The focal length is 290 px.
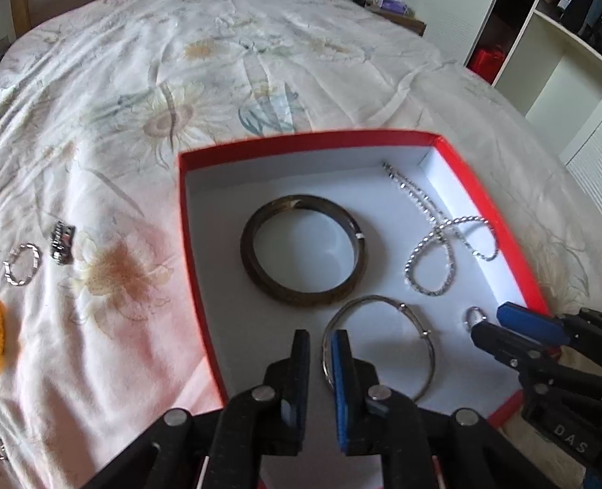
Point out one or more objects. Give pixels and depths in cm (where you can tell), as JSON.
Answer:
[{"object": "silver ring", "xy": [474, 318]}, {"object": "dark brown bangle", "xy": [299, 299]}, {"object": "red box", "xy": [183, 211], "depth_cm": 14.1}, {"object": "silver chain necklace", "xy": [438, 230]}, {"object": "thin silver bangle", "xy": [429, 355]}]

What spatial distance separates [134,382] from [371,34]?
25.63 inches

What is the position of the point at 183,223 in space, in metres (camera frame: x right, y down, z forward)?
(-0.059, -0.011, 0.136)

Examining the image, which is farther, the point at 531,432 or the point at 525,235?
the point at 525,235

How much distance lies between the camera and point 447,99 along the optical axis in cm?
30.2

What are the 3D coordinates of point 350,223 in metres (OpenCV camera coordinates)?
(0.031, -0.013, 0.182)

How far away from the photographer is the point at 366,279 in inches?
6.87

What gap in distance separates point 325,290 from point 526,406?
4.85 inches

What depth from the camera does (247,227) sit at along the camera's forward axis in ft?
0.56

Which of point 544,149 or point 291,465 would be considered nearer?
point 291,465

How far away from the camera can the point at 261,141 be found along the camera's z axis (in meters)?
0.17

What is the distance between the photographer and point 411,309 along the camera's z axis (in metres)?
0.17

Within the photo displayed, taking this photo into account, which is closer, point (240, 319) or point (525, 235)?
point (240, 319)

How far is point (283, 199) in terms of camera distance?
0.18 meters

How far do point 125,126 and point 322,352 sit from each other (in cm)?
27.0

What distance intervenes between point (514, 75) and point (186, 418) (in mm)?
1707

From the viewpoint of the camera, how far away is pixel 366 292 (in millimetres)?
170

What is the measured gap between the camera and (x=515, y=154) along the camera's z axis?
262 millimetres
